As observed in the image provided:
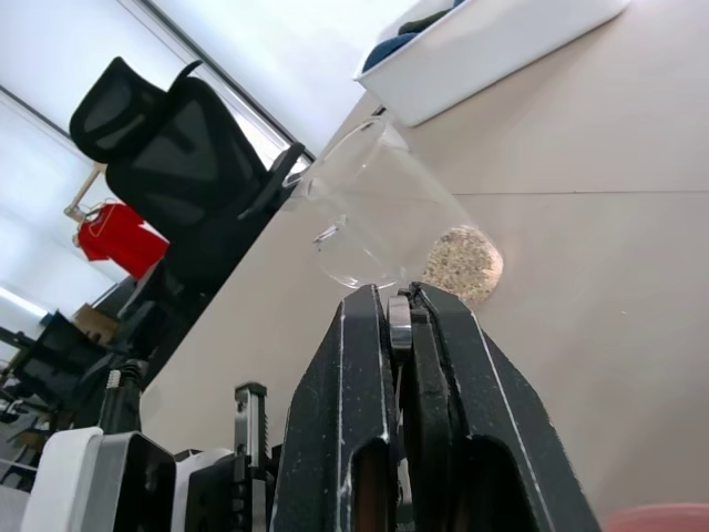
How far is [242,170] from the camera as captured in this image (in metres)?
1.111

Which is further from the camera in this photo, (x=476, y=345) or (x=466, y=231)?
(x=466, y=231)

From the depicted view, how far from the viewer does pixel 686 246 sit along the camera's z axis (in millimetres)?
206

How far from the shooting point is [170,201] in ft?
3.927

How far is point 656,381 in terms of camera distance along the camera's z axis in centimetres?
17.9

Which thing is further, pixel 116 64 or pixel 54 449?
pixel 116 64

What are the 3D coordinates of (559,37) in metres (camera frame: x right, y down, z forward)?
(0.176, -0.191, 0.364)

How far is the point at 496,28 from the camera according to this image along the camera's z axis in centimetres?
37.2

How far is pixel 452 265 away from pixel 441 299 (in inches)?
8.08

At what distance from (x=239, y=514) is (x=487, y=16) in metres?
0.397

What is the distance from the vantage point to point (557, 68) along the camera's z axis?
0.369m

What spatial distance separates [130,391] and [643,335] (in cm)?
22.0

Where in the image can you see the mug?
(377, 211)

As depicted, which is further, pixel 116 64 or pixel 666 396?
pixel 116 64

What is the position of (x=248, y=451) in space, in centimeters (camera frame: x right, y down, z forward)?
(-4.1, 7.5, 17.5)

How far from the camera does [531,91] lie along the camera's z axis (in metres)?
0.378

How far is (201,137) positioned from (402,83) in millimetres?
771

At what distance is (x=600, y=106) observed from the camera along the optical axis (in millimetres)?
303
